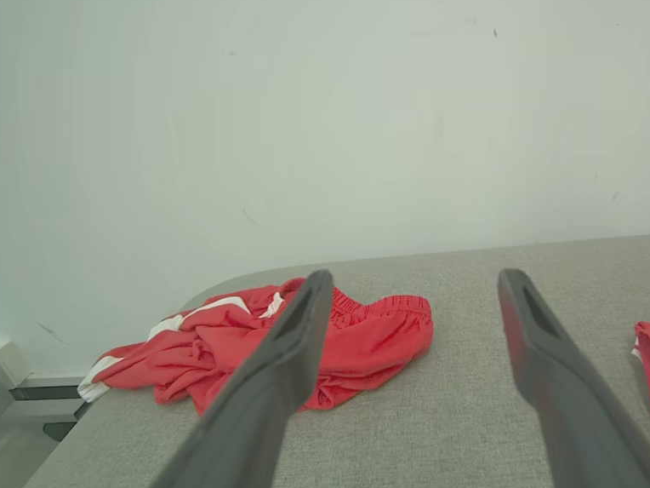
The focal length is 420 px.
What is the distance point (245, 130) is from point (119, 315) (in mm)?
449

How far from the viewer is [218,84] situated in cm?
65.8

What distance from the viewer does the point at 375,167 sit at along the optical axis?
647 millimetres

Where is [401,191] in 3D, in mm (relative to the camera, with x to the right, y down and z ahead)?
(120, -83, 651)

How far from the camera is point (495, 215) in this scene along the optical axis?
2.074ft

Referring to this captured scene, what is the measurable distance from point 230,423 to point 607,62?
0.67m

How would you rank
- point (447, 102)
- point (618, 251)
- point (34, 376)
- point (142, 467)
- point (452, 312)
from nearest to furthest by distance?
1. point (142, 467)
2. point (452, 312)
3. point (618, 251)
4. point (447, 102)
5. point (34, 376)

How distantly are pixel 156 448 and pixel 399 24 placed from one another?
55.8 centimetres

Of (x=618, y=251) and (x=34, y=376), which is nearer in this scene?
(x=618, y=251)

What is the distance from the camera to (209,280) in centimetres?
78.8

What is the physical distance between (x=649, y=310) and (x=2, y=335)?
113.3 cm

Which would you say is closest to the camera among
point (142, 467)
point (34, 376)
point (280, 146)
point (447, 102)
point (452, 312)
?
point (142, 467)

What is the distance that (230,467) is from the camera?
0.06 m

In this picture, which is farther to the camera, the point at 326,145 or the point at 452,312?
the point at 326,145

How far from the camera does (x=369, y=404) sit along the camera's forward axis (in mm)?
294

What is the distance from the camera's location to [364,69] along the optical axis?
60.0 cm

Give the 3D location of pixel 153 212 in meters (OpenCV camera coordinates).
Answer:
(-0.278, -0.051, 0.762)

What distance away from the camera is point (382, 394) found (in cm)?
29.9

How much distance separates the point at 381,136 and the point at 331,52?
0.432 feet

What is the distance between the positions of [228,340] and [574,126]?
54.5 centimetres

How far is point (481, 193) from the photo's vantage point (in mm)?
625

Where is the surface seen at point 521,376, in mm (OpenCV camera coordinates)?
(45, 30, 87)

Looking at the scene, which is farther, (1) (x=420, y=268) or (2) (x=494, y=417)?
(1) (x=420, y=268)
